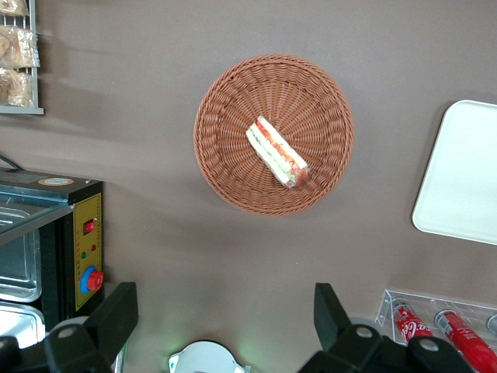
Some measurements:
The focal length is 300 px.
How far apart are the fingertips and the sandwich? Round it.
Approx. 38 cm

